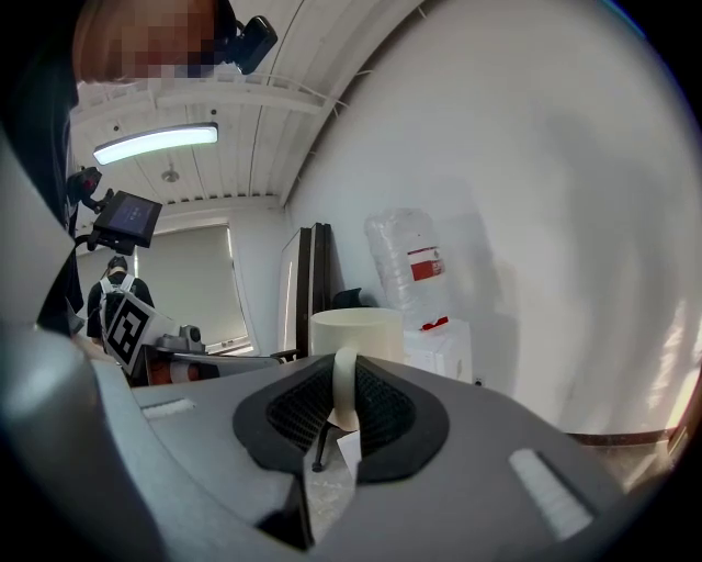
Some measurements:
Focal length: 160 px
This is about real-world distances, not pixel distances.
distance from pixel 433,154 to pixel 255,215 is roughly eight feet
Pixel 433,154 appears at a camera distance of two feet.
From pixel 282,277 to pixel 301,289 it is two feet.
The camera's distance to pixel 255,215 comes out to eight feet.
